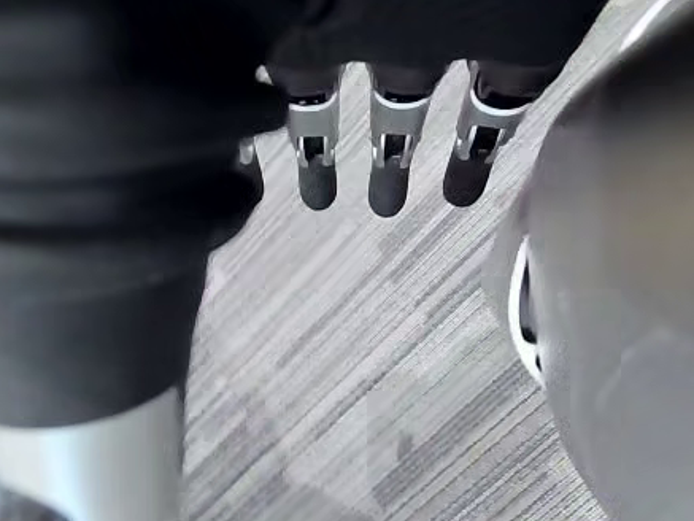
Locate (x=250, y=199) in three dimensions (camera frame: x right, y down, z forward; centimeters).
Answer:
(-1.4, -0.9, 7.1)

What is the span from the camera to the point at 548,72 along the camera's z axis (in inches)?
4.72

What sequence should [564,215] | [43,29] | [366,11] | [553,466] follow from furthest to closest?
[553,466], [564,215], [366,11], [43,29]

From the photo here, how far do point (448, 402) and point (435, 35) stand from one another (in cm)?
60.7

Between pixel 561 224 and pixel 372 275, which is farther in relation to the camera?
pixel 372 275

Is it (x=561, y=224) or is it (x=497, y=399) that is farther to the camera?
(x=497, y=399)

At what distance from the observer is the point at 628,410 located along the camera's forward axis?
4.61 inches

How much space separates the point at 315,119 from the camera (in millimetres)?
148

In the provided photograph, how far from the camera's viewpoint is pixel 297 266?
757mm

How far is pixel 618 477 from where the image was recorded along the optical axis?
125 millimetres

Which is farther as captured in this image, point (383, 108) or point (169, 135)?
point (383, 108)

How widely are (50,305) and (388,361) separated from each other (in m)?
0.64

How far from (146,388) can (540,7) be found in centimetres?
8.6

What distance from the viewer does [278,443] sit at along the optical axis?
69.2 centimetres

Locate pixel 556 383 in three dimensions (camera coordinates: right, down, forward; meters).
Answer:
(0.060, 0.035, 0.143)

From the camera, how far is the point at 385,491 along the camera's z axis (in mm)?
631

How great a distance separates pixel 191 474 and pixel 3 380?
76.1 cm

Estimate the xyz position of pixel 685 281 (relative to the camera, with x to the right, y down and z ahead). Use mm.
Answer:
(66, 4, 101)

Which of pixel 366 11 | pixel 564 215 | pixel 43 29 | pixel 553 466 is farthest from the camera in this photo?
pixel 553 466

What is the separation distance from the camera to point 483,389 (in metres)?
0.63

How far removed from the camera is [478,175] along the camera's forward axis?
0.18 meters

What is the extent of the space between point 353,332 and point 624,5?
1.901 feet

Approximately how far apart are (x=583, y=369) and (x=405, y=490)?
1.855 ft
